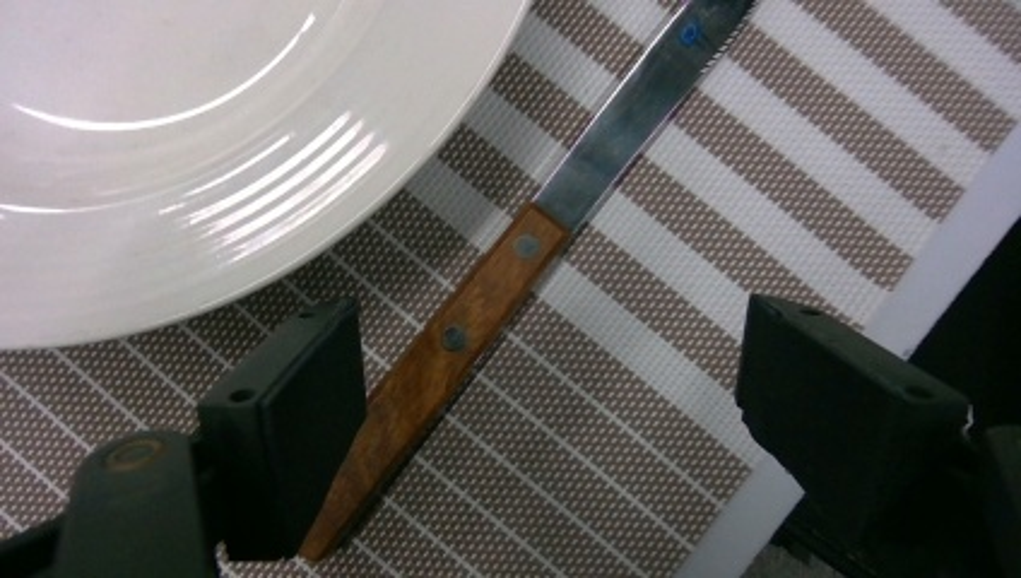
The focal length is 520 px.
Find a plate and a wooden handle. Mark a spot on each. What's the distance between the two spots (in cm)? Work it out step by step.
Plate: pixel (217, 126), depth ≈ 12.2 cm
Wooden handle: pixel (415, 391), depth ≈ 13.0 cm
Gap in the image plane ≈ 7.8 cm
Depth gap = 13.0 - 12.2 = 0.8 cm
Total distance = sqrt(gap in the image plane^2 + depth gap^2) = sqrt(7.8^2 + 0.8^2) = 7.8 cm
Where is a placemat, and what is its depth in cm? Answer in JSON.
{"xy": [786, 198], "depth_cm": 13.6}
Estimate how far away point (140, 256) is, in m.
0.10
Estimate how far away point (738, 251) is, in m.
0.14
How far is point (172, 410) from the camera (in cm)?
13.2
